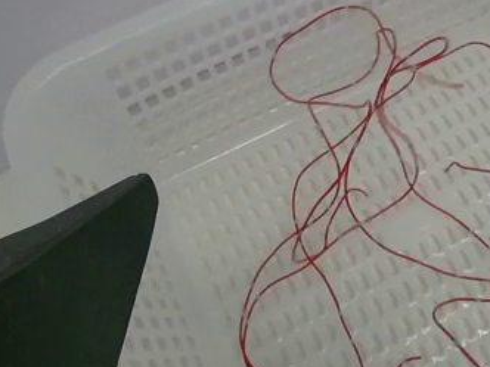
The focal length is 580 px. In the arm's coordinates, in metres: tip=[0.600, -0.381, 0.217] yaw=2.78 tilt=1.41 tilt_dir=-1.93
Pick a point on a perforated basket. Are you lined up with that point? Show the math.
Perforated basket: pixel (168, 98)
Spot straight below the gripper: (314, 324)
Offset right in the image ~ -0.074 m
Offset up in the image ~ 0.106 m
Image right, in the arm's axes = (cos(yaw), sin(yaw)) = (cos(2.78), sin(2.78)) = (-0.935, 0.354)
Image up, in the arm's axes = (-sin(yaw), cos(yaw)) = (-0.354, -0.935)
Move = offset right * image right + offset up * image up = -0.074 * (-0.935, 0.354) + 0.106 * (-0.354, -0.935) = (0.032, -0.125) m
New position = tip + move = (0.600, -0.381) + (0.032, -0.125) = (0.632, -0.506) m
Length of the move = sqrt(0.032**2 + (-0.125)**2) = 0.129 m
Lined up (within 0.02 m)? 0.129 >= 0.02, so no
